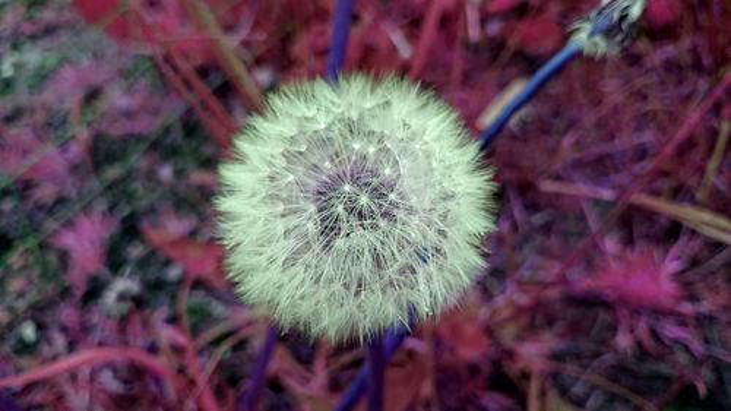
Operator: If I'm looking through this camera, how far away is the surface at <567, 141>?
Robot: It's about 341 millimeters away.
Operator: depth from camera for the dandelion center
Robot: It's 250 millimeters away.
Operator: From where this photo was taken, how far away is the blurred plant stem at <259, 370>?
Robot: Estimated at 296 millimeters.
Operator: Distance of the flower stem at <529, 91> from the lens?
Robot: That's 277 millimeters.
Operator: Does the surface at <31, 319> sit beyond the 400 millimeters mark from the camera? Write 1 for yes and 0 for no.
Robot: 0
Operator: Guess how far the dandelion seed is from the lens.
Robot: Around 250 millimeters.
